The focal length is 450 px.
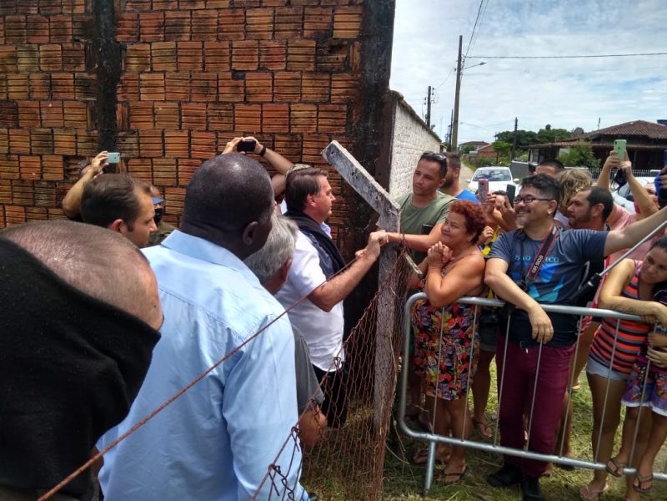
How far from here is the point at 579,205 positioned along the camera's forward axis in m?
3.21

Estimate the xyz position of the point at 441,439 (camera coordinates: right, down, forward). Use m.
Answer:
(0.67, 1.17, 2.79)

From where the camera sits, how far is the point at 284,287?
2.22 metres

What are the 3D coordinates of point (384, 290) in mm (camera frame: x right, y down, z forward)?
(294, 227, 2576)

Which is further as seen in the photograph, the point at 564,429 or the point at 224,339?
the point at 564,429

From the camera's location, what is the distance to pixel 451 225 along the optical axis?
2.76 meters

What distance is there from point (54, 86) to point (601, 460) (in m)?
4.87

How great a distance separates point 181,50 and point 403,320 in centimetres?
268

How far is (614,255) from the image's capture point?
353 cm

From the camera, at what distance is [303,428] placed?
1598 mm

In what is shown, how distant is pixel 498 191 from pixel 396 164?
3.14 ft

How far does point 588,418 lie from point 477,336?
167 centimetres

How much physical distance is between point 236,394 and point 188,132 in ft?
9.98

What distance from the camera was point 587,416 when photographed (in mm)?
3742

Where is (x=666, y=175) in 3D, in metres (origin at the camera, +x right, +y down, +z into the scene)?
(2.25, -0.50, 3.04)

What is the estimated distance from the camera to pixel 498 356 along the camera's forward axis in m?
2.88

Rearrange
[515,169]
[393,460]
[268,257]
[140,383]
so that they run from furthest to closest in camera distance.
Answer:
[515,169] → [393,460] → [268,257] → [140,383]

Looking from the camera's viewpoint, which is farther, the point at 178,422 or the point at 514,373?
the point at 514,373

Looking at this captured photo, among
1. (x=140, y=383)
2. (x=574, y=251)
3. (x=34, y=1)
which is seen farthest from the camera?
(x=34, y=1)

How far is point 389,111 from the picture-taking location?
339 centimetres

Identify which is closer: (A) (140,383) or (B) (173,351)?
(A) (140,383)

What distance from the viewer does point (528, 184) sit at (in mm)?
2738

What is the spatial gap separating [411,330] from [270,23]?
2516 mm
